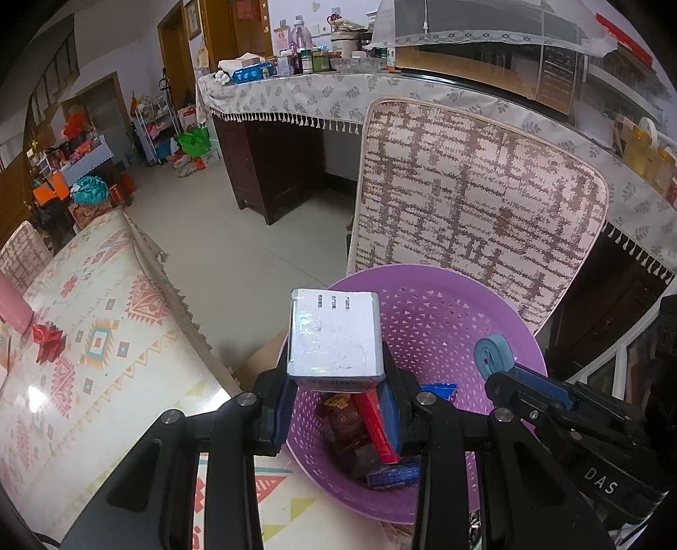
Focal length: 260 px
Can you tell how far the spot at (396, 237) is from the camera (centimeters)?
45.6cm
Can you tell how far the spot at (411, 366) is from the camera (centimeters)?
33.6cm
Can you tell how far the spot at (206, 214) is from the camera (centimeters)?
175.0cm
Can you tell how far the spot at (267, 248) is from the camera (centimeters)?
144.1cm
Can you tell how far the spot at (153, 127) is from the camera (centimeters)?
244.7cm
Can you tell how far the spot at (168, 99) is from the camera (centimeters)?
234.6cm
